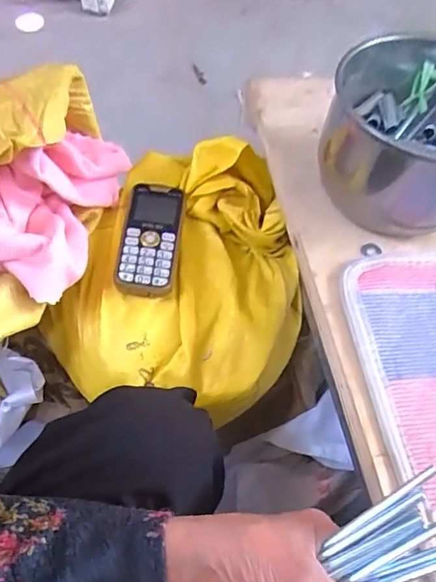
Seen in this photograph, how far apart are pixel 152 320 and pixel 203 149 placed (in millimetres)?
196

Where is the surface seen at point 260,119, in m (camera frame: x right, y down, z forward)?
(0.037, -0.170, 0.615)

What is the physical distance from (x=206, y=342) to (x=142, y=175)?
0.20m

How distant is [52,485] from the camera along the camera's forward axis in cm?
32.1

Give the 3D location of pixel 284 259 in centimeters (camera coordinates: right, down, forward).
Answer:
(6.7, -2.3, 58.2)

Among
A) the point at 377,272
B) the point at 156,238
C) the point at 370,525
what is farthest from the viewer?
the point at 156,238

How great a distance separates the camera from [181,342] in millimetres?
478

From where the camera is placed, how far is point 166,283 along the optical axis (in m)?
0.49

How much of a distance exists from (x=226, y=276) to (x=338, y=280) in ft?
0.43

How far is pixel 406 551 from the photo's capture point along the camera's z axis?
262 millimetres

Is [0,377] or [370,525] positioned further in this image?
[0,377]

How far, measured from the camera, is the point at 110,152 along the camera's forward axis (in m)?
0.56

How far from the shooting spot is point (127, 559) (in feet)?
0.86

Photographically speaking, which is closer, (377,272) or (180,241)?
(377,272)

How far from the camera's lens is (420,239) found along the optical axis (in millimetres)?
504

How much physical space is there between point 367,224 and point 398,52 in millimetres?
147

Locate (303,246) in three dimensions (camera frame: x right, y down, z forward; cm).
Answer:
(7.1, -3.0, 48.0)

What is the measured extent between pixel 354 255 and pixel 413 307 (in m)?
0.07

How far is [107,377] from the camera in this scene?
0.47m

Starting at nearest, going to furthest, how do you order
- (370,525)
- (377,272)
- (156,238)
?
1. (370,525)
2. (377,272)
3. (156,238)

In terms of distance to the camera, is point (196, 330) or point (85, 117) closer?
point (196, 330)

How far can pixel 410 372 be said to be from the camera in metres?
0.40

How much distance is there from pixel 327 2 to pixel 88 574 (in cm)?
217.2
